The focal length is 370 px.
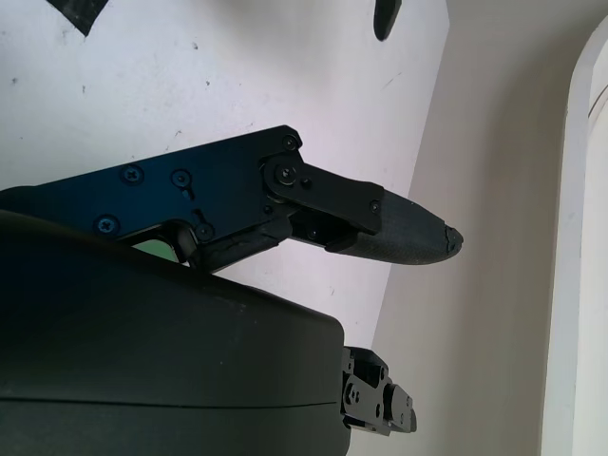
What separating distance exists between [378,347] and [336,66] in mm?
476

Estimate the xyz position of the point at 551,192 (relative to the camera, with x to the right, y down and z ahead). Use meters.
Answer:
(0.437, -0.067, 0.677)

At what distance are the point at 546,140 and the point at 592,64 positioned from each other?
0.141 metres

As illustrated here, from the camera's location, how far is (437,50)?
86.1 cm

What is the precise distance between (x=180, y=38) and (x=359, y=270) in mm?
397

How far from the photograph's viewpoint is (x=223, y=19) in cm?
29.2

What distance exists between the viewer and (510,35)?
0.846 m

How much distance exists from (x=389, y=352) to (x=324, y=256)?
0.301 meters

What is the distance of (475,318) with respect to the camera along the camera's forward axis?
0.640m

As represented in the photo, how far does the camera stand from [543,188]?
26.99 inches

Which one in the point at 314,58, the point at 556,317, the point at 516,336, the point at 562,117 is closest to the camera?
the point at 314,58

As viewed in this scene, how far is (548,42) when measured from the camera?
80.5 centimetres

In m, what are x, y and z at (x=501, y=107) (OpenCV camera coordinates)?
(0.399, -0.256, 0.782)

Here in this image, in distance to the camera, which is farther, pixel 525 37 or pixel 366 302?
pixel 525 37

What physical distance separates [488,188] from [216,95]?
1.975 ft

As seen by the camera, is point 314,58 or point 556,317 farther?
point 556,317

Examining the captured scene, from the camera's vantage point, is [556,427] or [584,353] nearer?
[556,427]

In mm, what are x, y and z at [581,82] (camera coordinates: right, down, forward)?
(469, -256, 644)

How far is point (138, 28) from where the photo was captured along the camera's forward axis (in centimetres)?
23.1

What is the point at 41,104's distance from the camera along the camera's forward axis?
0.622ft

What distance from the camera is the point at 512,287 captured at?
0.639 metres

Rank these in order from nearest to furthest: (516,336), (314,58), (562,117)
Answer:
1. (314,58)
2. (516,336)
3. (562,117)

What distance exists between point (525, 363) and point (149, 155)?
622 mm
